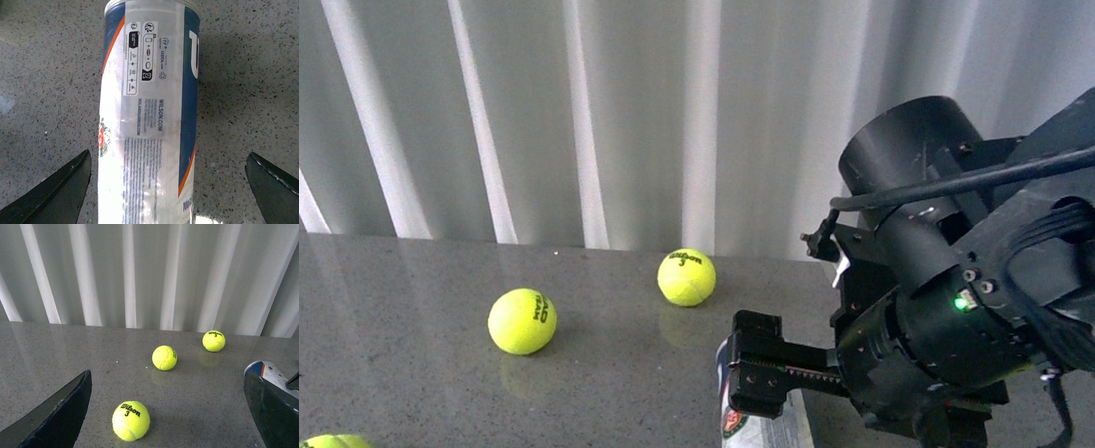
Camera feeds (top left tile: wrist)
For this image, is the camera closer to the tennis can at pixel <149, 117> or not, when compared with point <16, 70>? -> Yes
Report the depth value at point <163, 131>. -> Roughly 10 centimetres
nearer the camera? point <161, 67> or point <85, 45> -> Point <161, 67>
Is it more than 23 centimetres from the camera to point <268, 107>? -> No
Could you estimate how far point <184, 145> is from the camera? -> Roughly 11 centimetres
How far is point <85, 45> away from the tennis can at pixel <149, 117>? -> Roughly 15 centimetres
